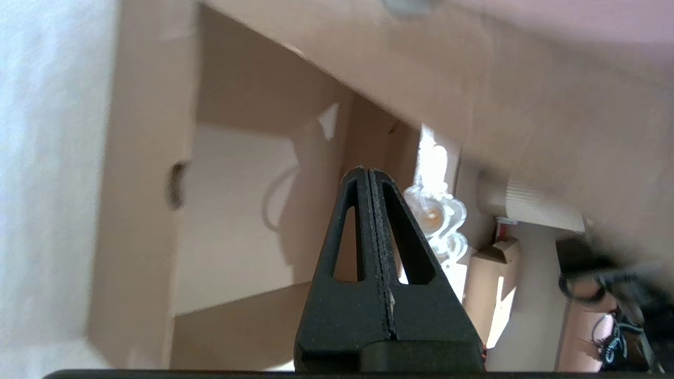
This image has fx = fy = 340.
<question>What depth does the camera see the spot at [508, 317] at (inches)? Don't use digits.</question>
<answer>forty-one inches</answer>
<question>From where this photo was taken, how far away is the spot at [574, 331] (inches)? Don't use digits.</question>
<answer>thirty-seven inches</answer>
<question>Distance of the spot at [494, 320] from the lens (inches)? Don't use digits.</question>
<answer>thirty-six inches</answer>
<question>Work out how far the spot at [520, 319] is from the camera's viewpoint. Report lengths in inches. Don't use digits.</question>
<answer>forty-one inches</answer>
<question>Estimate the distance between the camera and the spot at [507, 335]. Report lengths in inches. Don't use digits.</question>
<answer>forty-two inches</answer>
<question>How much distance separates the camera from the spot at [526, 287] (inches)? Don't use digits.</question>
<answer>forty-one inches</answer>
